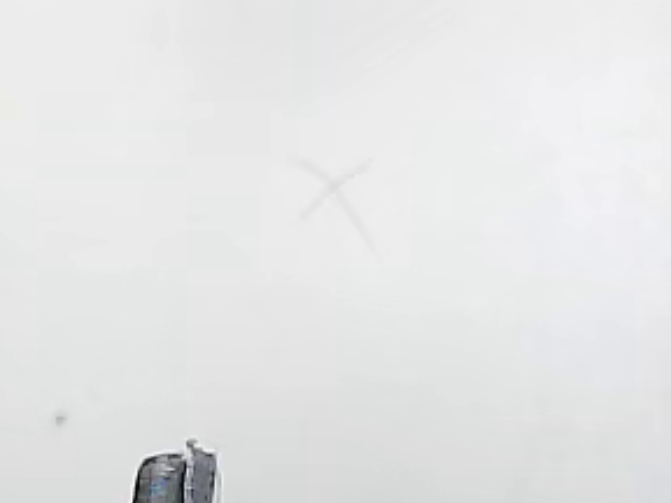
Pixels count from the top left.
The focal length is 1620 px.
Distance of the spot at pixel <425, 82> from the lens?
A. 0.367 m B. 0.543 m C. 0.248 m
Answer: C
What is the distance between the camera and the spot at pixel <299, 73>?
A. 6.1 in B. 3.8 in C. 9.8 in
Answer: C
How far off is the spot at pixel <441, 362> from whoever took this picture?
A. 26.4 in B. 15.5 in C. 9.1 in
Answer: C
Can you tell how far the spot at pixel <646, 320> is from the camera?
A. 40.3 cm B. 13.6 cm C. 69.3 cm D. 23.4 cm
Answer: D
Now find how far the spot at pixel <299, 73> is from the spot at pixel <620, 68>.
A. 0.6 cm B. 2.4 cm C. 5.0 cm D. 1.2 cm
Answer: C
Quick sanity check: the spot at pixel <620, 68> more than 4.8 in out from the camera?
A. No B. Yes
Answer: B
